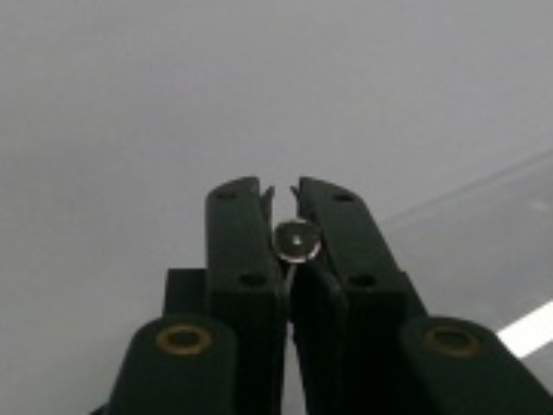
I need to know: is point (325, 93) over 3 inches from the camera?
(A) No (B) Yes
(B) Yes
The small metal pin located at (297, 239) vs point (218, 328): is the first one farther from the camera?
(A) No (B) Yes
(B) Yes
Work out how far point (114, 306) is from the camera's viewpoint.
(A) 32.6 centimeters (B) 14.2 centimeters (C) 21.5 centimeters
(B) 14.2 centimeters
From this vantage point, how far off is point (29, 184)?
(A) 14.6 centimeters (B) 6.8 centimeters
(A) 14.6 centimeters
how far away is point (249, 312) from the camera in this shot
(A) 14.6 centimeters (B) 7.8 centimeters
(B) 7.8 centimeters
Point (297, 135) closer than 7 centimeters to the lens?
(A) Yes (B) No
(B) No
